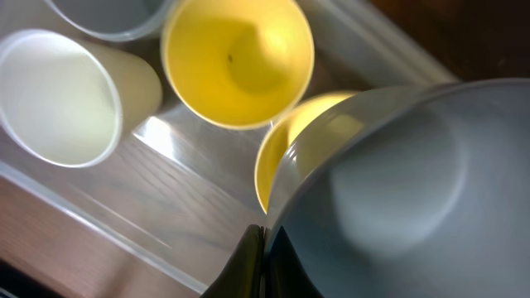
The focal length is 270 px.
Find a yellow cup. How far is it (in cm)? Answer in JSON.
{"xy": [238, 50], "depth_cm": 21.4}
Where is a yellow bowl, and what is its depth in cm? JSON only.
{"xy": [280, 136], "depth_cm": 19.3}
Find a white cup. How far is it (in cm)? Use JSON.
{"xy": [81, 88], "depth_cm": 17.6}
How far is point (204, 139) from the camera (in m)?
0.247
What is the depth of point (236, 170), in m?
0.254
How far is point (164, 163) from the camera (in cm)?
25.8
